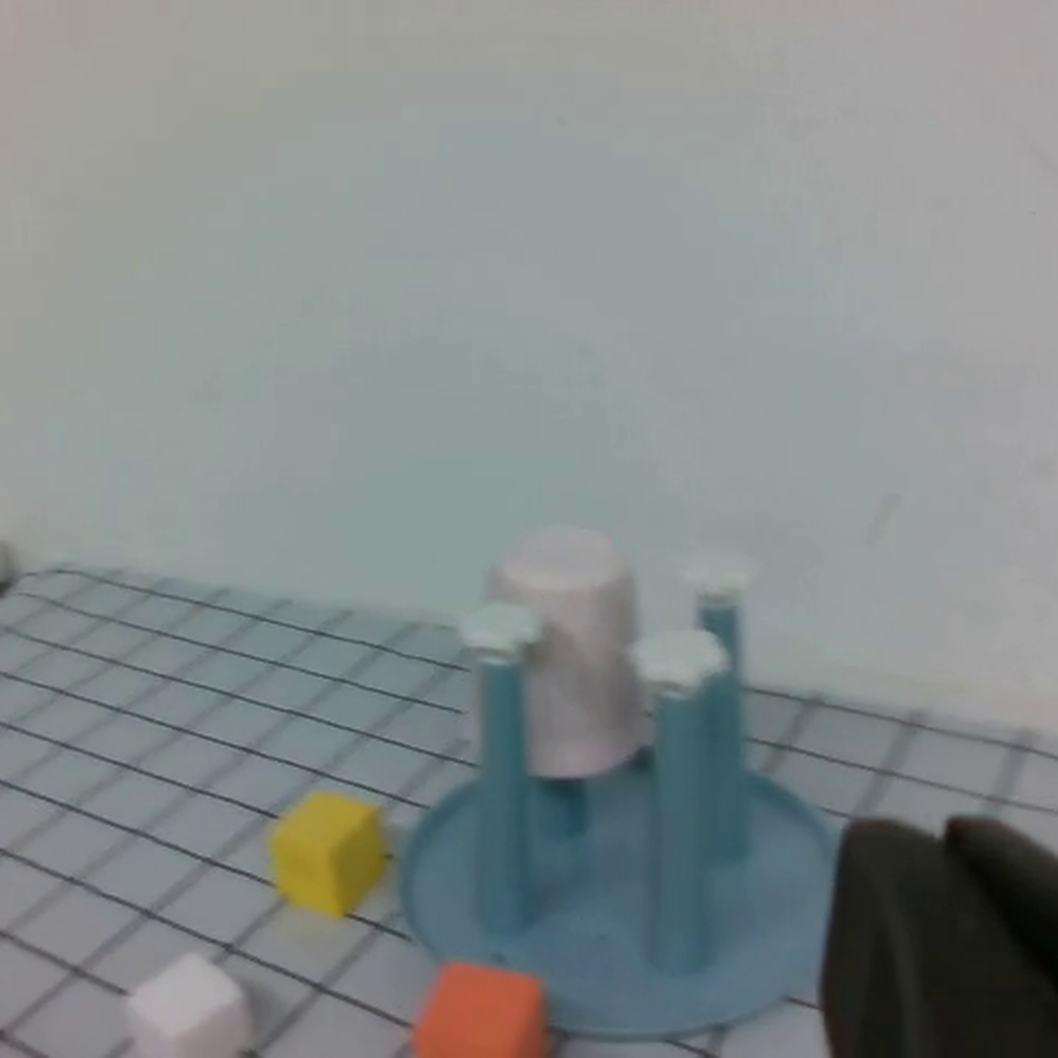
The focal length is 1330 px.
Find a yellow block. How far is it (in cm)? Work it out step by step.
Location: (325, 843)
Edge pixels: (326, 792), (326, 911)
Apparent size = 911 - 792 = 119 px
Physical size ≈ 4.5 cm
Distance = focal length · physical size / apparent size = 1330 · 4.5 / 119 = 50.3 cm
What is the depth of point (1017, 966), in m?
0.087
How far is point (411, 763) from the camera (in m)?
0.586
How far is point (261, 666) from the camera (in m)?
0.675
